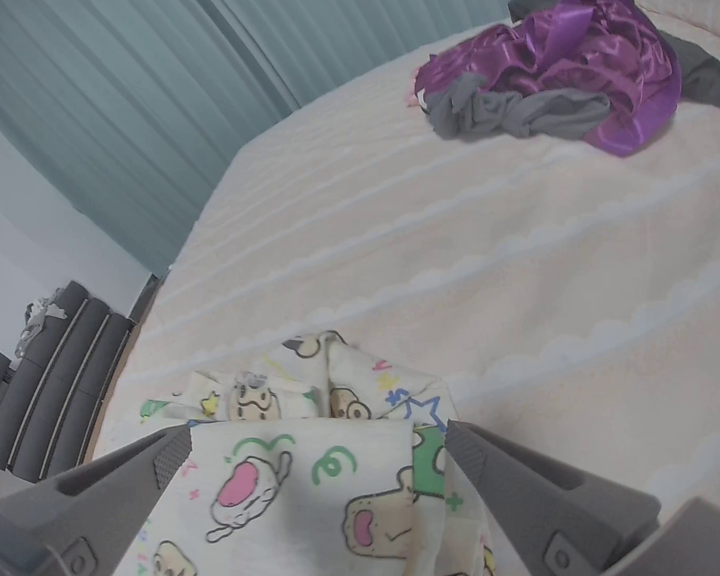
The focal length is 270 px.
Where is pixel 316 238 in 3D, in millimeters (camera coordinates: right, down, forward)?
(-44, -52, 282)

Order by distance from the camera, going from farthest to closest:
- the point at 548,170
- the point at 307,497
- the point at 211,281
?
the point at 211,281
the point at 548,170
the point at 307,497

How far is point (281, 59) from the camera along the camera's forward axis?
3.365ft

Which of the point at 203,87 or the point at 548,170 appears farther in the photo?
the point at 203,87

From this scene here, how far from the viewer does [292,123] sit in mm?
833

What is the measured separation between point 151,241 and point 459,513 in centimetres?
221.3

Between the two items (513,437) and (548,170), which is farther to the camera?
(548,170)

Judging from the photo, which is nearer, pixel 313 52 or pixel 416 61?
pixel 416 61

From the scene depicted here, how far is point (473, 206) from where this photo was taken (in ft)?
0.694

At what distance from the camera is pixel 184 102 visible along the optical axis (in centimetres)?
107.5

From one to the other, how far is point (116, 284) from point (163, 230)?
52.7cm

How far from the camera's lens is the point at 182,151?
4.127ft

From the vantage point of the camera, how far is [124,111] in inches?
38.74

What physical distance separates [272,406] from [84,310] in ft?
6.323

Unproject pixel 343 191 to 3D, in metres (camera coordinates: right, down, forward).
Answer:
(-0.018, -0.117, 0.323)

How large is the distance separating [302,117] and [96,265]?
5.600 ft

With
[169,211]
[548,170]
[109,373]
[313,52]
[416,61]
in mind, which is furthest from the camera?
[169,211]

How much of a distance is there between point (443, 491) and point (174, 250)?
219.9 cm

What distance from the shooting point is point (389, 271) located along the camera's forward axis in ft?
0.681

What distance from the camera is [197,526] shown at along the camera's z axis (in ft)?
0.300

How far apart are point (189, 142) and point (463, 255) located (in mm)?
1665

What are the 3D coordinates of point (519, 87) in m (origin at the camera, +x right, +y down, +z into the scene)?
(0.175, -0.206, 0.232)

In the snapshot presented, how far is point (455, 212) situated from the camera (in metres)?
0.217
